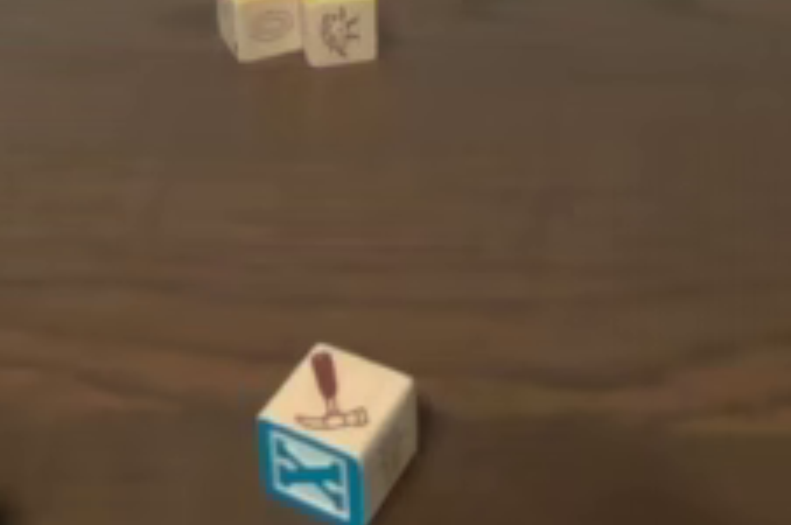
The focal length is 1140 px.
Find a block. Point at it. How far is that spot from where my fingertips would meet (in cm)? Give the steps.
Where the fingertips would meet: at (337, 514), depth ≈ 9.5 cm
Block: at (337, 421), depth ≈ 28.1 cm
Ahead = object depth - fingertip depth = 28.1 - 9.5 = 18.6 cm
Right of the fingertips ≈ 0.0 cm
Down from the fingertips ≈ 4.6 cm
Distance = sqrt(ahead^2 + right^2 + down^2) = sqrt(18.6^2 + 0.0^2 + 4.6^2) = 19.2 cm
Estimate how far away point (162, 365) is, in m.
0.34
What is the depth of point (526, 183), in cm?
41.1
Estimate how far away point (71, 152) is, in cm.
43.8
